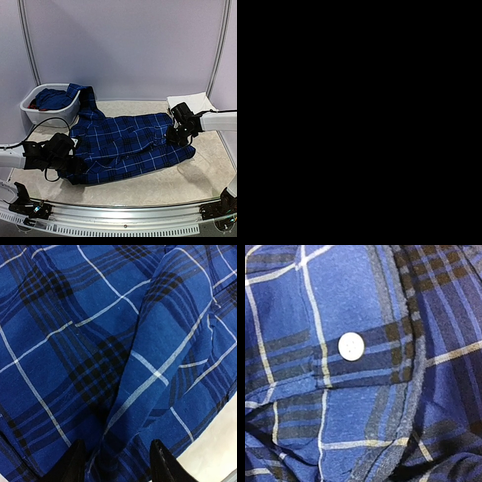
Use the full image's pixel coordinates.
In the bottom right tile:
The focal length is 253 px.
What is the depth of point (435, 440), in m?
0.12
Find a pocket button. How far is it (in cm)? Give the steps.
Position in the image: (351, 346)
Edge pixels: (351, 332), (351, 360)
Span in the image = 360 - 332 = 28 px
Real span: about 1.3 cm
Distance from the camera = focal length * real span / span in the image = 253 * 1.3 / 28 = 11.7 cm
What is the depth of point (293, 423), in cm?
13.5
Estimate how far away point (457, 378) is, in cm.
11.8
